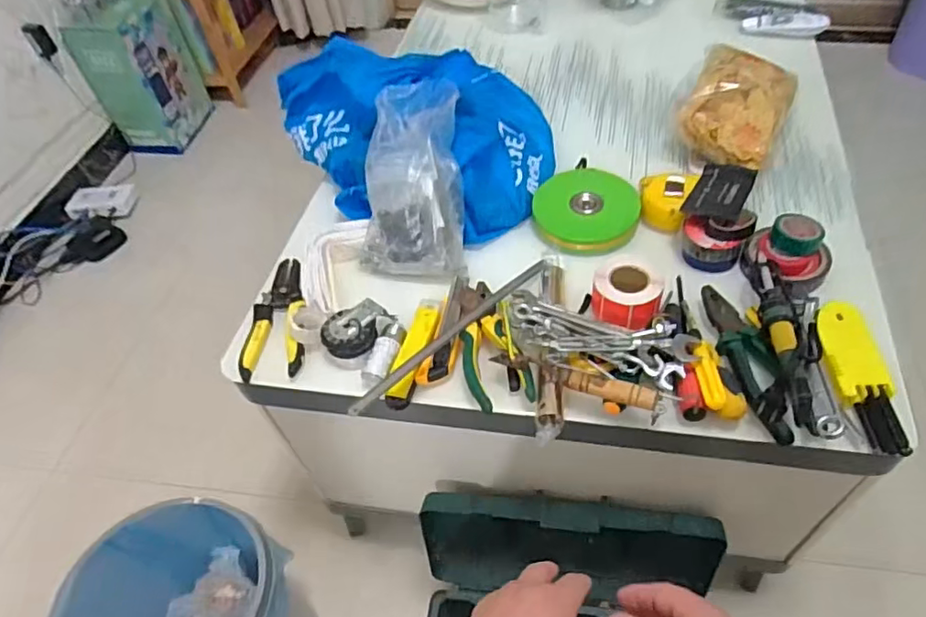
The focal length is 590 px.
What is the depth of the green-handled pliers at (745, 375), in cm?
57.5
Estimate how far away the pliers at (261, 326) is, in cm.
64.2
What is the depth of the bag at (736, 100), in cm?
78.1
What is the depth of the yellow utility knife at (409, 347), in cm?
60.7
